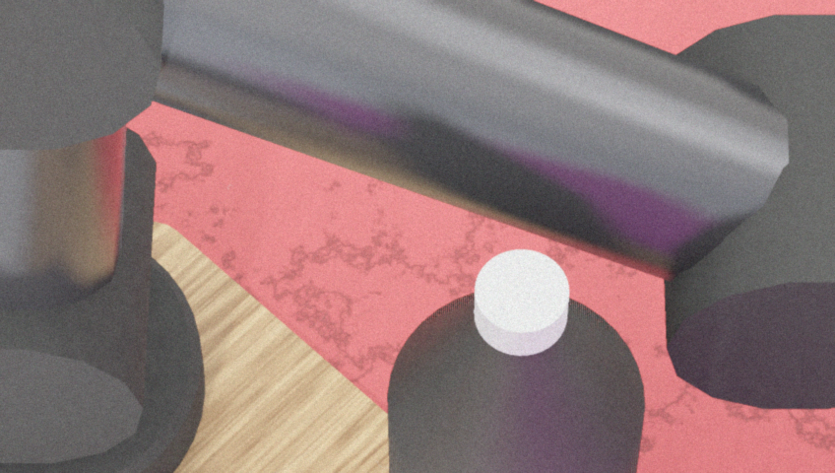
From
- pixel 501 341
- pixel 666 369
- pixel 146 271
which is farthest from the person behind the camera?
pixel 666 369

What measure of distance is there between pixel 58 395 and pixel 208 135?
221 millimetres

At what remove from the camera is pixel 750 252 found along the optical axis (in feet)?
3.549

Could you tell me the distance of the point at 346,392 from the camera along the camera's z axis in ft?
4.312

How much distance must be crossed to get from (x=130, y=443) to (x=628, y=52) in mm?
305

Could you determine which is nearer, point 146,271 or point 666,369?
point 146,271

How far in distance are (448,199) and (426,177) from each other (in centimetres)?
2.0

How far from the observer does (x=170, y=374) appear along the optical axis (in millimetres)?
1280

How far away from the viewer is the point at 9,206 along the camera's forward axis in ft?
3.596

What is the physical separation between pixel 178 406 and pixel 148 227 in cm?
8.5

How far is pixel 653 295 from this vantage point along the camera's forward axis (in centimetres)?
133.8

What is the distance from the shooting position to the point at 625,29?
140.5cm

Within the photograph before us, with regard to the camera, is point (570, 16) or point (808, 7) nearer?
point (570, 16)

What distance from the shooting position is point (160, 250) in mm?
1348

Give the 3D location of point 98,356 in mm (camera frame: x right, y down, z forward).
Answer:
(-121, 45, 1173)

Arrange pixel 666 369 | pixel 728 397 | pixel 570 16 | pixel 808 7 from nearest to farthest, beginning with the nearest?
1. pixel 570 16
2. pixel 728 397
3. pixel 666 369
4. pixel 808 7

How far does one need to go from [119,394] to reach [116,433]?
0.034m

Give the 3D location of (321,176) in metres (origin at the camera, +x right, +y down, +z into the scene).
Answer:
(-0.042, -0.026, 1.368)

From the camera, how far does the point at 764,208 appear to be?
1.087 m

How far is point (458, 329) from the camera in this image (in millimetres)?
1017

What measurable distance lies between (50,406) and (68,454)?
44 mm

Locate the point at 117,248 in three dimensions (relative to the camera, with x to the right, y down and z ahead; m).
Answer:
(-0.115, 0.005, 1.188)

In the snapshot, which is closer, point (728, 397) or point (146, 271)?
point (728, 397)
